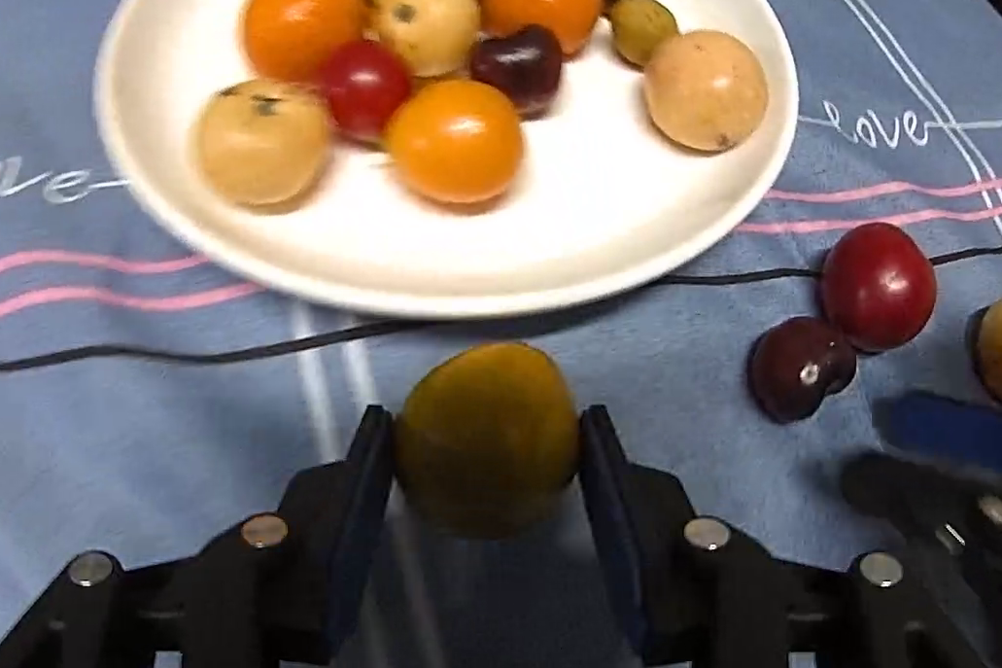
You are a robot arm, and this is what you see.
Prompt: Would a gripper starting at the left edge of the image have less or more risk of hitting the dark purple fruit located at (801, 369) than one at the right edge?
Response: Less

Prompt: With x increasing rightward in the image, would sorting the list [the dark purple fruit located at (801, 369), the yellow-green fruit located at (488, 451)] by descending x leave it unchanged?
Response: Yes

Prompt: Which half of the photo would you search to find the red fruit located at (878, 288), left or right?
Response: Right

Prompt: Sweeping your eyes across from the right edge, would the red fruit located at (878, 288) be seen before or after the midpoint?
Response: Before

